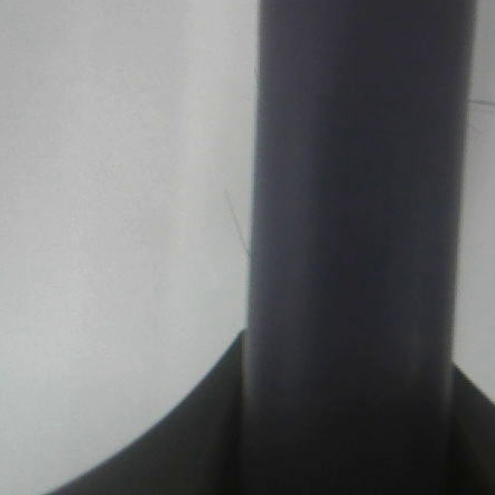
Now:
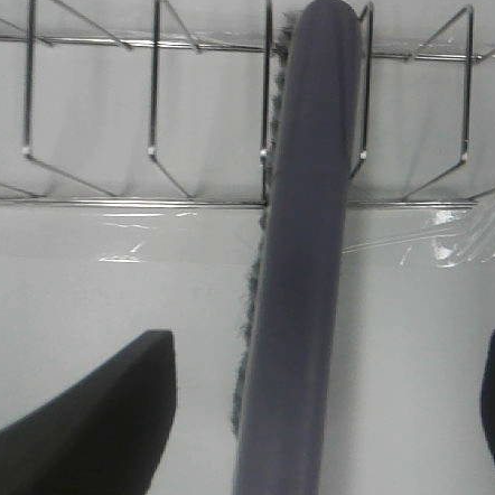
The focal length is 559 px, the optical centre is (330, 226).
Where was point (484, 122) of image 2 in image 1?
out of view
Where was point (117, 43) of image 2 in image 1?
out of view
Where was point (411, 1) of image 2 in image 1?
out of view
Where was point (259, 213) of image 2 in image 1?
out of view
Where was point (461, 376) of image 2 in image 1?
out of view
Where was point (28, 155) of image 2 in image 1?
out of view
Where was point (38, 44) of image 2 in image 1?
out of view
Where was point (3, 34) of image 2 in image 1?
out of view
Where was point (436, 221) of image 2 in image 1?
out of view
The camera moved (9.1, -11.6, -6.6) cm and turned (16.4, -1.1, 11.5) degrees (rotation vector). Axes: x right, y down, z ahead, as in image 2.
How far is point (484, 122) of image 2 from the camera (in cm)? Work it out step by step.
Same point in image 1: out of view, so can't triangulate
Estimated depth ≈ 32.0 cm
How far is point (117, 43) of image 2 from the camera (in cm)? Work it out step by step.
Same point in image 1: out of view, so can't triangulate
Estimated depth ≈ 29.9 cm
